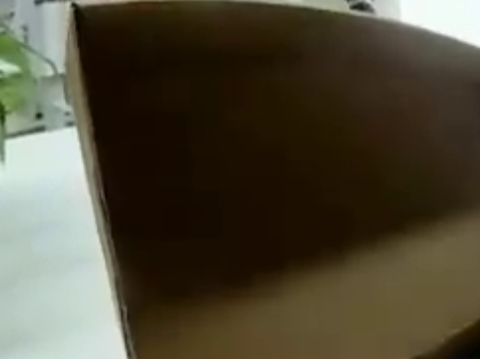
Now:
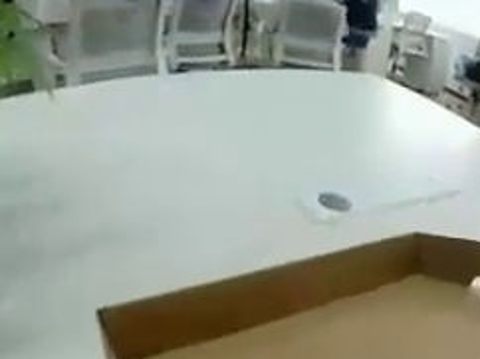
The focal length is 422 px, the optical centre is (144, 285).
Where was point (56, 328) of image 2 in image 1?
[56, 328]
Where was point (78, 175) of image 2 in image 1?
[82, 202]
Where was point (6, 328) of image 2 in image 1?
[11, 328]
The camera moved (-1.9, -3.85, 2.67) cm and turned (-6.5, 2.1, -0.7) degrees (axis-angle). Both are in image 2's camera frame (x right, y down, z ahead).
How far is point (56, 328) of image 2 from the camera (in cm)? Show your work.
Same point in image 1: (56, 328)
Lens distortion: small
Without the rotation = (56, 328) rotated by (6.5, -2.1, 0.7) degrees = (40, 279)
Parallax in y = 279 − 328 = -49 px
Pixels from centre = 279 − 285 = -6 px
Depth = (focal length × move down − pixels from centre × move ahead) / parallax = (422 × (-3.85) − (-6) × 2.67) / (-49) = (-1624.7 − (-16.02)) / (-49) = -1608.68 / (-49) = 32.8 cm
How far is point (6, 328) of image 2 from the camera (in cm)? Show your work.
Same point in image 1: (11, 328)
Lens distortion: too large to triangulate
Depth ≈ 32.8 cm
